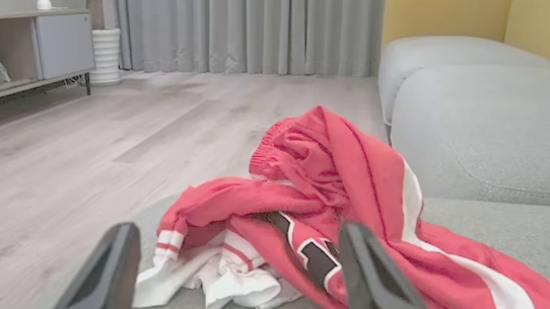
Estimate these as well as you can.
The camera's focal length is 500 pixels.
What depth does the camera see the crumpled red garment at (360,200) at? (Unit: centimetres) That's 31 centimetres.
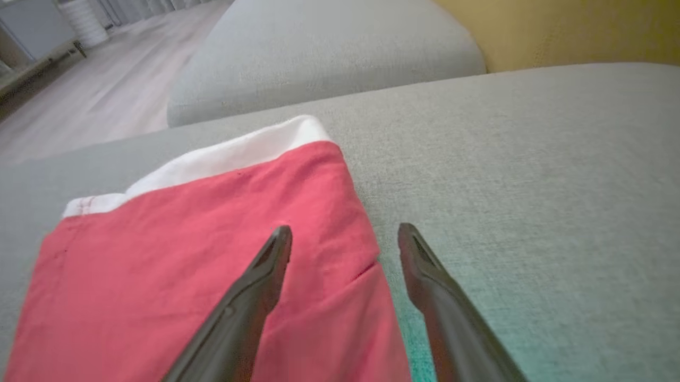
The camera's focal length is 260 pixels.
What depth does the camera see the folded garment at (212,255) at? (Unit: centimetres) That's 12 centimetres.
